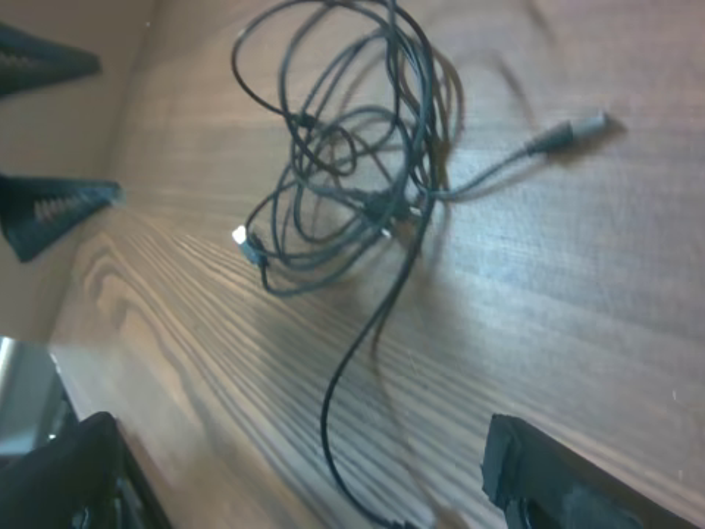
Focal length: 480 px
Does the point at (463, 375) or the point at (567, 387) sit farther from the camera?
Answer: the point at (463, 375)
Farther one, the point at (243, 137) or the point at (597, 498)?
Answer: the point at (243, 137)
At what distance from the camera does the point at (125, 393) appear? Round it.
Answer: roughly 51 centimetres
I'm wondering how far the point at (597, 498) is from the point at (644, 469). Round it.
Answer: roughly 14 centimetres
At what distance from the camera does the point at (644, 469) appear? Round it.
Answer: roughly 18 centimetres
